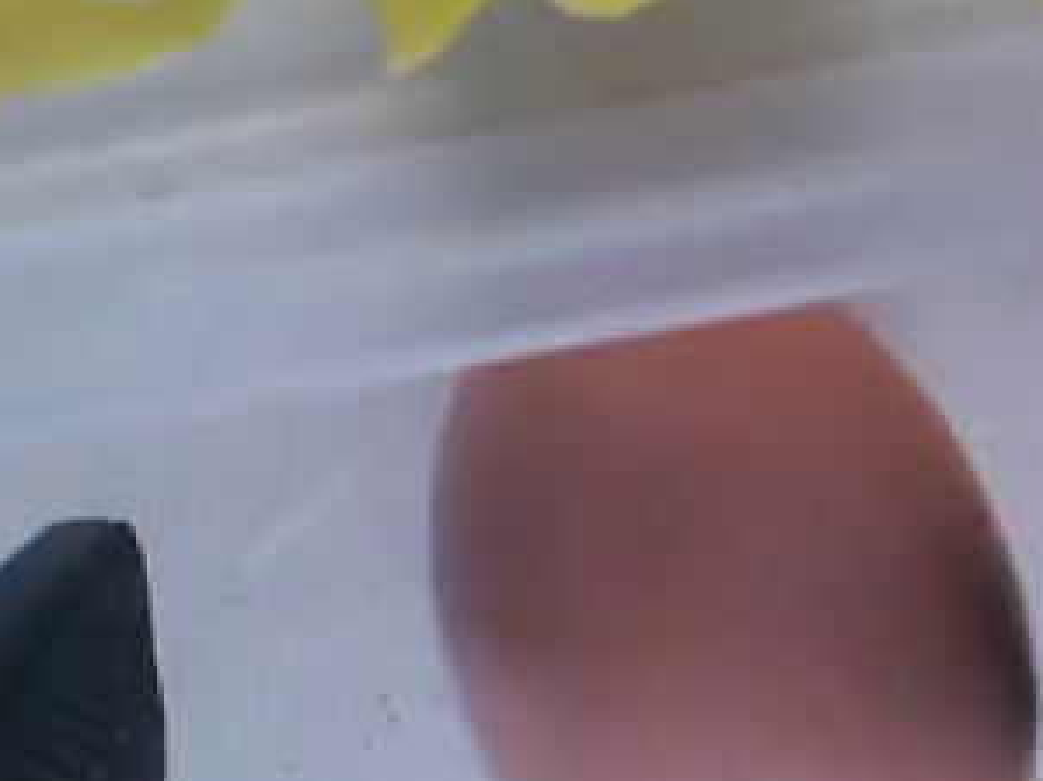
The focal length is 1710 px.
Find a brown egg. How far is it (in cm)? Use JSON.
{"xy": [734, 611], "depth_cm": 10.7}
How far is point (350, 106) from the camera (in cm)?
15.1
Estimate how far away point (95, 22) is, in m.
0.112
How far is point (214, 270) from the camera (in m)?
0.155
